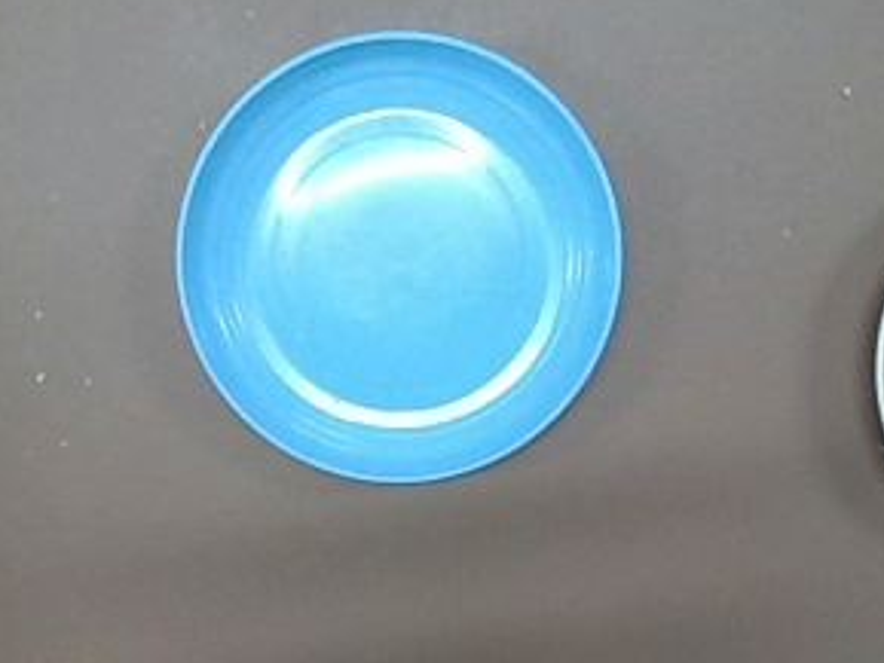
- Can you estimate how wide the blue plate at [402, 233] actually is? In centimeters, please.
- 20 cm
